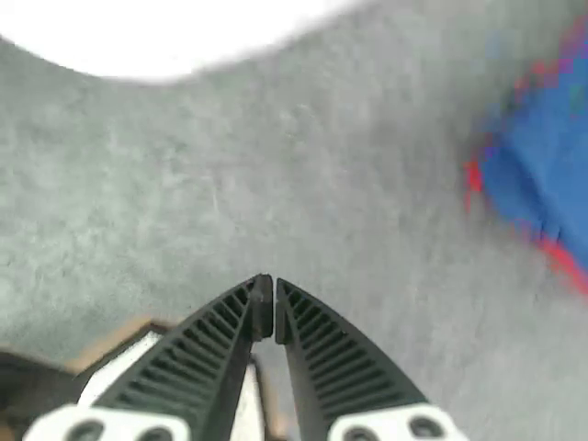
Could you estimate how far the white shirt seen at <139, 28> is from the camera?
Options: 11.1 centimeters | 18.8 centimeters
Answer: 18.8 centimeters
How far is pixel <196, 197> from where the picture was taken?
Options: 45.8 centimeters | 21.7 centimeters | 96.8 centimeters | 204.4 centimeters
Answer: 21.7 centimeters
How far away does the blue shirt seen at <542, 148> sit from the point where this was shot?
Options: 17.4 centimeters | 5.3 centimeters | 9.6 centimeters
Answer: 17.4 centimeters
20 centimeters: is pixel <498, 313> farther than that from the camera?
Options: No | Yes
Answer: Yes
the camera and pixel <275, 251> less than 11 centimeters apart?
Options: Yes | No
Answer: No
